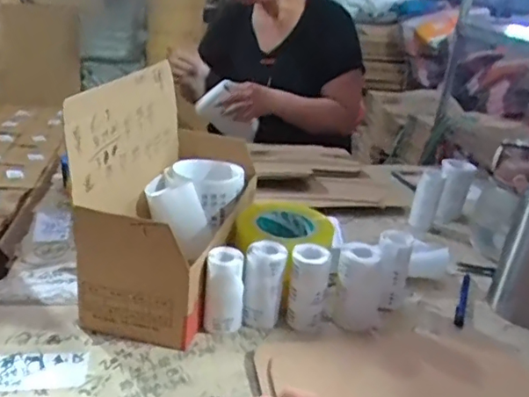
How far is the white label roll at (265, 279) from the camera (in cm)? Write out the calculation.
Edges: (268, 240), (255, 328)
Real size ≈ 10.3 cm
Size in the image = √((268 − 255)² + (328 − 240)²) = 89 px
Focal length ≈ 550 px
Distance = focal length × real size ÷ size in the image = 550 × 10.3 ÷ 89 = 63.7 cm
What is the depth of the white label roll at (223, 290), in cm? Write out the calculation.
Edges: (226, 246), (221, 333)
Real size ≈ 9.8 cm
Size in the image = √((226 − 221)² + (333 − 246)²) = 87 px
Distance = focal length × real size ÷ size in the image = 550 × 9.8 ÷ 87 = 62.0 cm
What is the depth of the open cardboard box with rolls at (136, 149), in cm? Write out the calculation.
Edges: (158, 62), (180, 349)
Real size ≈ 36.5 cm
Size in the image = √((180 − 158)² + (349 − 62)²) = 288 px
Distance = focal length × real size ÷ size in the image = 550 × 36.5 ÷ 288 = 69.7 cm
